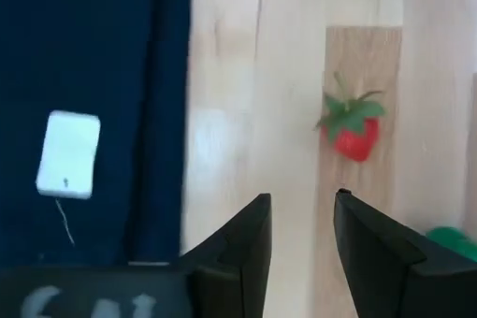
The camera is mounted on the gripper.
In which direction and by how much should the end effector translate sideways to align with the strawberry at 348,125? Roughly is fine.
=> Right 3 cm.
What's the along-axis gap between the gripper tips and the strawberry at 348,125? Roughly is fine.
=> 6 cm.
